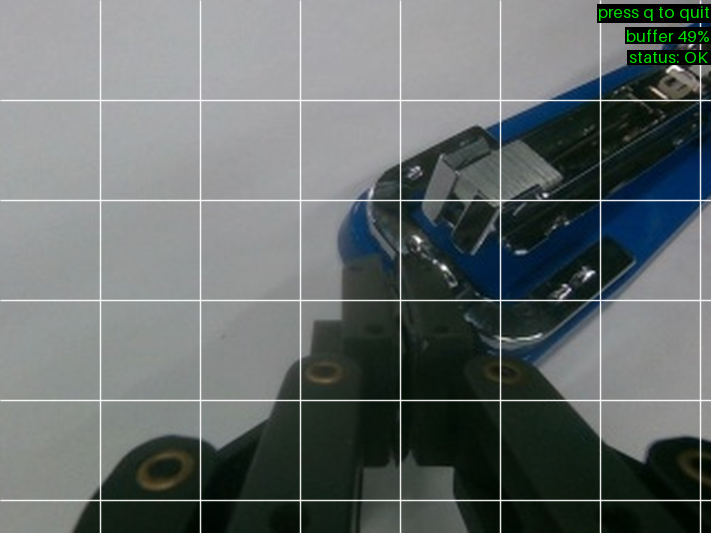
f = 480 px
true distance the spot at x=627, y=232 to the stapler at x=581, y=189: 2.6 centimetres
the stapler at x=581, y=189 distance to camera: 10.7 centimetres
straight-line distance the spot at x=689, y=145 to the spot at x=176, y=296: 14.7 centimetres
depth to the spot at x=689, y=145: 14.1 centimetres
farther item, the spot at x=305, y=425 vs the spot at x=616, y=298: the spot at x=616, y=298
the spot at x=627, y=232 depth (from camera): 12.3 centimetres
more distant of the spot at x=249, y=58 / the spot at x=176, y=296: the spot at x=249, y=58
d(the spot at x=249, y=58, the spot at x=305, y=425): 13.6 centimetres
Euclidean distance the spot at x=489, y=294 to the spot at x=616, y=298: 4.6 centimetres
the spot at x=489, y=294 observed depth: 10.2 centimetres
